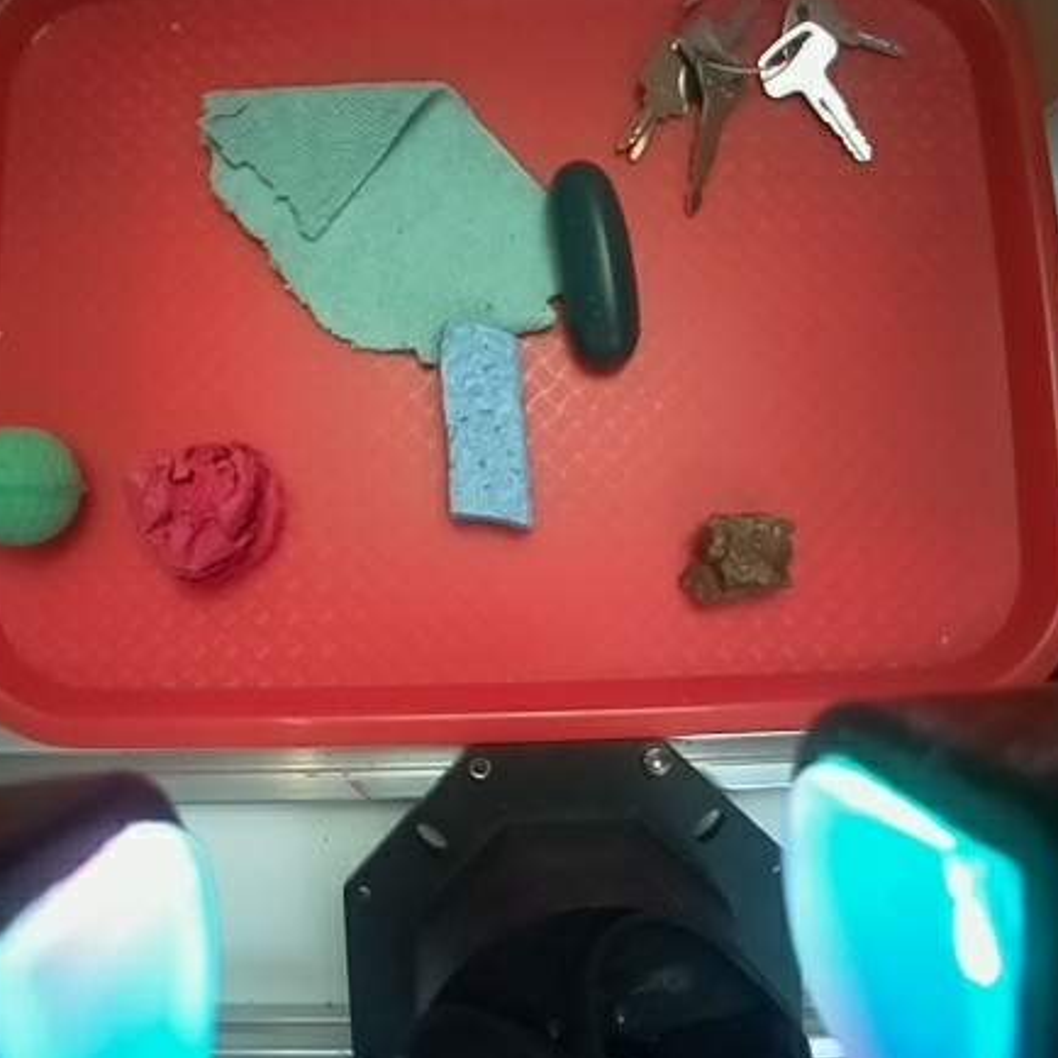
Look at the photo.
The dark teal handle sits 30.2 cm from the camera.
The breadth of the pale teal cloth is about 12.0 cm.
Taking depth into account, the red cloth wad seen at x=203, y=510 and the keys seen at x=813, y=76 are 30.2 cm apart.
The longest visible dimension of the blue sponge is 7.4 cm.
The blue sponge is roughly 2.9 cm across.
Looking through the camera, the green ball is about 28.3 cm away.
